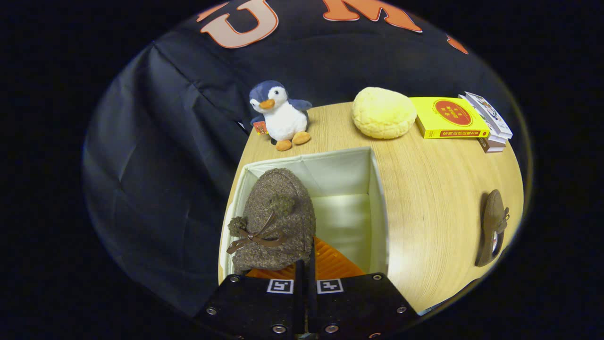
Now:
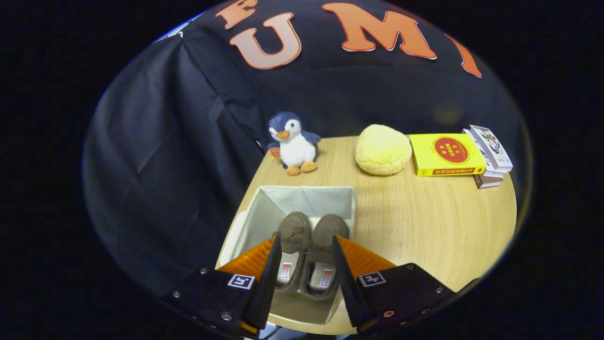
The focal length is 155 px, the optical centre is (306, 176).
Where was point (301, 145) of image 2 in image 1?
[289, 114]
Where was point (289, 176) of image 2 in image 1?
[279, 152]
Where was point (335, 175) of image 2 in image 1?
[333, 144]
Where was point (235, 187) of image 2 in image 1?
[223, 176]
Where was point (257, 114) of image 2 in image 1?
[236, 95]
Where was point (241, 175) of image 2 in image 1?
[228, 162]
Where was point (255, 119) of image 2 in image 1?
[235, 100]
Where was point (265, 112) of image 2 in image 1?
[244, 91]
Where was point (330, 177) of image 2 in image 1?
[327, 147]
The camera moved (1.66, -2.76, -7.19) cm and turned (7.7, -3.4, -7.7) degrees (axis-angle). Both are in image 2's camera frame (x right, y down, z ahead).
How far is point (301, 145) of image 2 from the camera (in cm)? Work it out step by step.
Same point in image 1: (289, 114)
Lens distortion: too large to triangulate
Depth by eye ≈ 49.0 cm
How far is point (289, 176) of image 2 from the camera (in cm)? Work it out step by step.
Same point in image 1: (279, 152)
Lens distortion: small
Corrected for the turn = (279, 152) rotated by (-7.7, 3.4, 7.7) degrees = (291, 170)
Shift in y = 170 − 176 = -6 px, too small to triangulate
Depth by eye ≈ 56.3 cm
